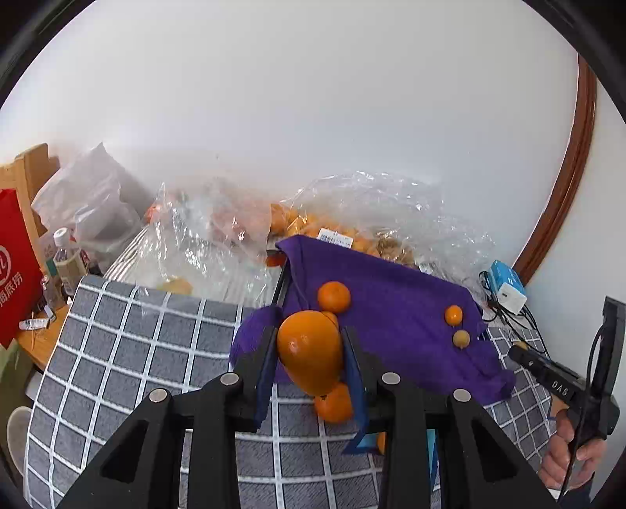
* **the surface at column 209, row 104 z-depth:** 0.34 m.
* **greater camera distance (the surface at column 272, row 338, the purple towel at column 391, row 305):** The purple towel at column 391, row 305.
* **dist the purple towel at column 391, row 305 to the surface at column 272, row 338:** 0.27 m.
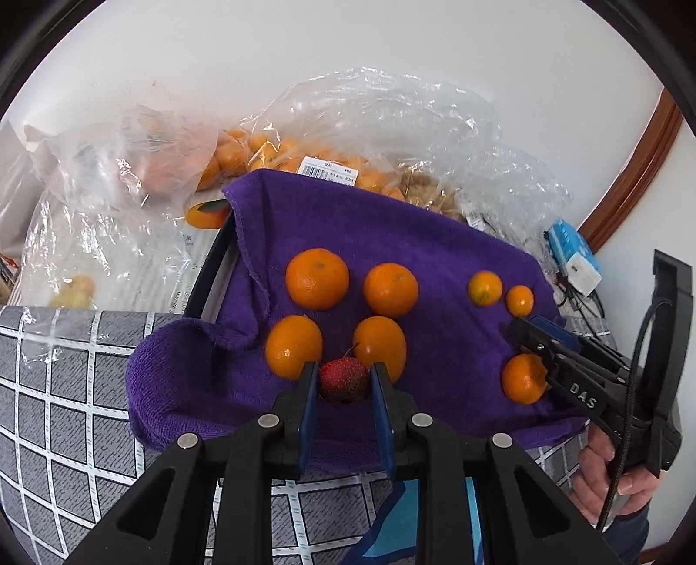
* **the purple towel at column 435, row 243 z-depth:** 0.25 m.
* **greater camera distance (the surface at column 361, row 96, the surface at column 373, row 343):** The surface at column 361, row 96.
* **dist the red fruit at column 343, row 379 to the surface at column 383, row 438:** 0.03 m.
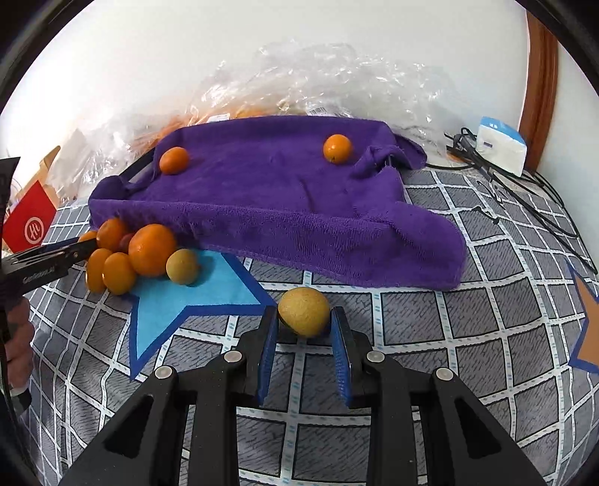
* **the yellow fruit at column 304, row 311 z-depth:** 0.11 m.
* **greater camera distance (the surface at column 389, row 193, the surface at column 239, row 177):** The surface at column 239, row 177.
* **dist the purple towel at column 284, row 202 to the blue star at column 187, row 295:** 0.11 m.
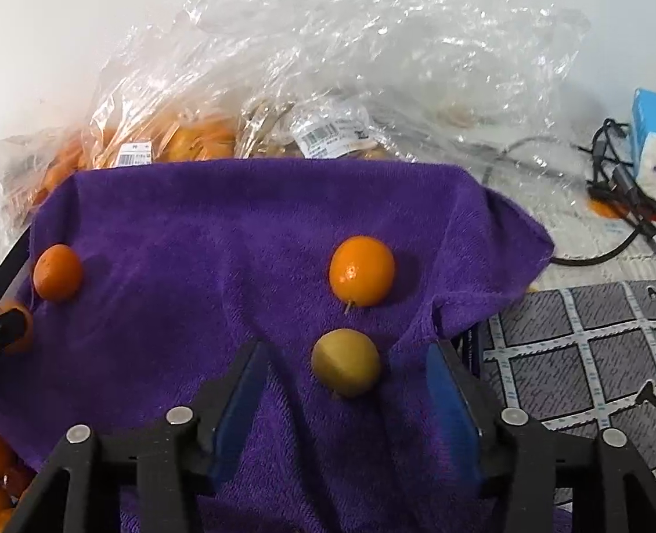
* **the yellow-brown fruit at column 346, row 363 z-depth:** 0.13 m.
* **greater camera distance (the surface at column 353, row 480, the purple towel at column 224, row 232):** The purple towel at column 224, row 232.
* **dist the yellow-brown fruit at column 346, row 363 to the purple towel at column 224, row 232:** 0.13 m.
